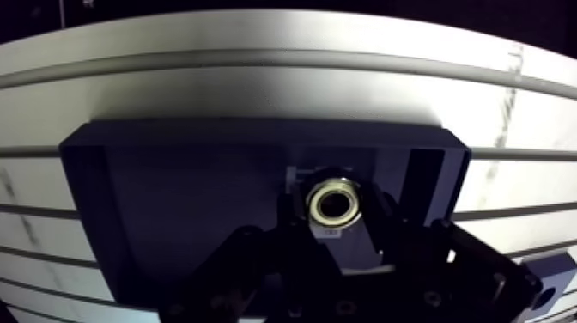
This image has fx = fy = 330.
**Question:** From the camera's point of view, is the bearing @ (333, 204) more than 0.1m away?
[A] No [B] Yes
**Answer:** [B]

